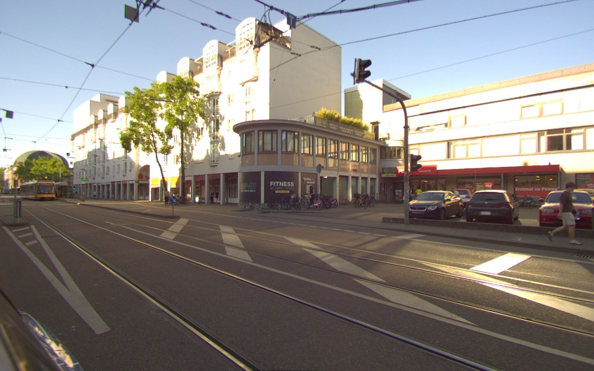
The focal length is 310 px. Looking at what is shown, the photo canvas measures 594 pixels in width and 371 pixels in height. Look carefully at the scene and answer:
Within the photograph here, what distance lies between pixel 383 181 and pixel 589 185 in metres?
16.0

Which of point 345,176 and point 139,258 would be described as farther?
point 345,176

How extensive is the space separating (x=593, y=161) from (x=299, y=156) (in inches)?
891

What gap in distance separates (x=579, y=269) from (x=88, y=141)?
85.8 metres

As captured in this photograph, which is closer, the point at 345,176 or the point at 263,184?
the point at 263,184

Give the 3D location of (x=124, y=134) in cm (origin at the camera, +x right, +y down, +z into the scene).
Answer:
(-3043, -875, 5604)

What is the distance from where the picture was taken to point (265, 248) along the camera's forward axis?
41.4ft

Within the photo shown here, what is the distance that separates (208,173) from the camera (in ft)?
121

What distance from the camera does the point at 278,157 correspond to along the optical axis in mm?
23123

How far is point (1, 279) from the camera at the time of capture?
729cm

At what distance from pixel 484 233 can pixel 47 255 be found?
16.6 metres

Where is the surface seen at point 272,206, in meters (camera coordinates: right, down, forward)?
(-1.49, 1.63, 22.88)

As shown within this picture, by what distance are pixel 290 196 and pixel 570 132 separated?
22583 millimetres

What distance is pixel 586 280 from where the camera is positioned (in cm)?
781

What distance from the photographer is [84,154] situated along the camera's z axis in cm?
7697

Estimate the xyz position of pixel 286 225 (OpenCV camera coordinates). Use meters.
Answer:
(-0.42, 2.87, 22.02)

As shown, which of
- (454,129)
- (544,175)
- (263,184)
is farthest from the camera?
(454,129)

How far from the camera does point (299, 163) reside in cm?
2393

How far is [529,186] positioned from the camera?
2599 cm

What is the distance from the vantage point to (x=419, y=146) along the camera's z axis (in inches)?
1287

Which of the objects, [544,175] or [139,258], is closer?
[139,258]

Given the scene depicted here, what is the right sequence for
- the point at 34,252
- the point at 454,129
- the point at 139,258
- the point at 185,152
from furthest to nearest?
the point at 185,152
the point at 454,129
the point at 34,252
the point at 139,258

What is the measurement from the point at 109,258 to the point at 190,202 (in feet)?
122
